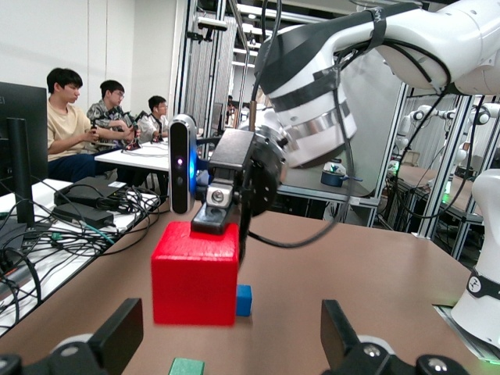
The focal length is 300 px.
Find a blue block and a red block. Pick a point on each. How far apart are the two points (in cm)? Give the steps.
Blue block: at (244, 291), depth ≈ 67.7 cm
Red block: at (193, 263), depth ≈ 25.1 cm
Offset across the image ≈ 16.7 cm
Depth offset = 67.7 - 25.1 = 42.6 cm
Straight-line distance = √(offset across the image² + depth offset²) = √(16.7² + 42.6²) = 45.8 cm
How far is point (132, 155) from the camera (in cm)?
243.0
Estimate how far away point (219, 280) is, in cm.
25.6
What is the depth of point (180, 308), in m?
0.263
